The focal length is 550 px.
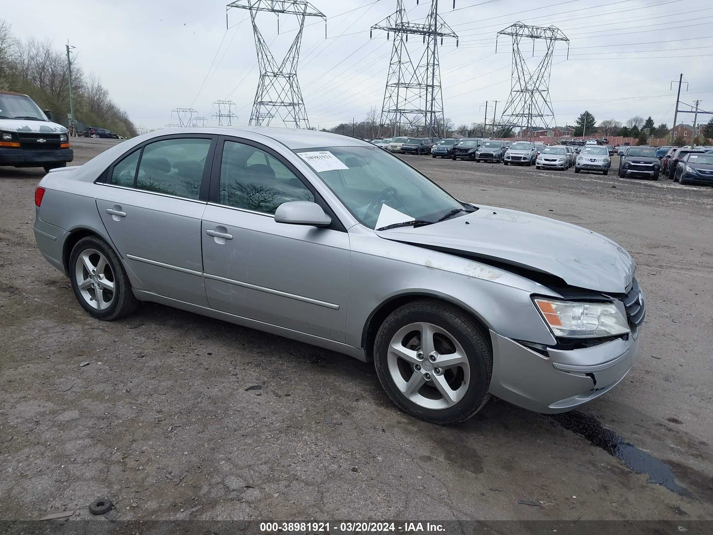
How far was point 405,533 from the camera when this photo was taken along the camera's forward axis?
234cm

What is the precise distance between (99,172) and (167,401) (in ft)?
7.12

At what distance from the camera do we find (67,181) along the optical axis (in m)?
4.62

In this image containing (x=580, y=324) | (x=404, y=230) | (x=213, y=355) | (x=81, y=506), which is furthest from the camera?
(x=213, y=355)

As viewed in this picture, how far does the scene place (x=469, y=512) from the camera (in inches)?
97.8

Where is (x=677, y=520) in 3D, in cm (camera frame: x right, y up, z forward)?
(148, -116, 251)

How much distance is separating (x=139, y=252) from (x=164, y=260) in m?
0.26

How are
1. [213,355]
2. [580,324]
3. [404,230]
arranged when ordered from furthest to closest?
[213,355], [404,230], [580,324]

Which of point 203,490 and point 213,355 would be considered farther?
point 213,355

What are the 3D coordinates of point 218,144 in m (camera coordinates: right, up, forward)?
(-1.00, 0.89, 3.96)

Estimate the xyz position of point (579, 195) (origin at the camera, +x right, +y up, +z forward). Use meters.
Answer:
(6.72, 2.18, 16.50)

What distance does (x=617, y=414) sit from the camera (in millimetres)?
3471

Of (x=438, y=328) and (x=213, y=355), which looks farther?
(x=213, y=355)

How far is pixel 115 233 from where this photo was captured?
4.24 m

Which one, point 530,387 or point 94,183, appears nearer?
point 530,387

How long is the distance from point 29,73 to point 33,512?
3473 inches

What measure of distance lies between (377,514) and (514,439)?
1088mm

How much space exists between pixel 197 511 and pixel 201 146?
102 inches

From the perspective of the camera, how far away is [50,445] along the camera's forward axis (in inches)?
112

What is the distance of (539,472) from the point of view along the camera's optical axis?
283cm

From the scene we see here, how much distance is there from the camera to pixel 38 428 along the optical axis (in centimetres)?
299

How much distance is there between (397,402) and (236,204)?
172cm

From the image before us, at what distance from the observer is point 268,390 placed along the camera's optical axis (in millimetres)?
3521
